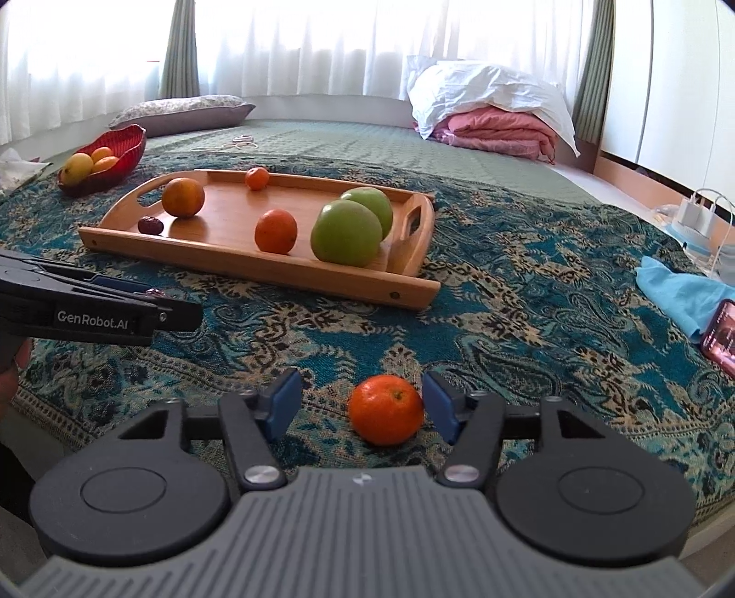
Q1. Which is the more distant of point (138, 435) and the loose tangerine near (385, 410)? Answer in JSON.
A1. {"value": "loose tangerine near (385, 410)"}

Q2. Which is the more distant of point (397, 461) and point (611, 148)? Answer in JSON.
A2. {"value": "point (611, 148)"}

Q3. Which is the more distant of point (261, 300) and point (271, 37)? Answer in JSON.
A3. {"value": "point (271, 37)"}

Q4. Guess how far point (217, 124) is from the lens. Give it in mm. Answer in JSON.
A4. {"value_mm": 1276}

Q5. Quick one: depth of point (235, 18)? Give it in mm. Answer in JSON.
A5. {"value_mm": 1319}

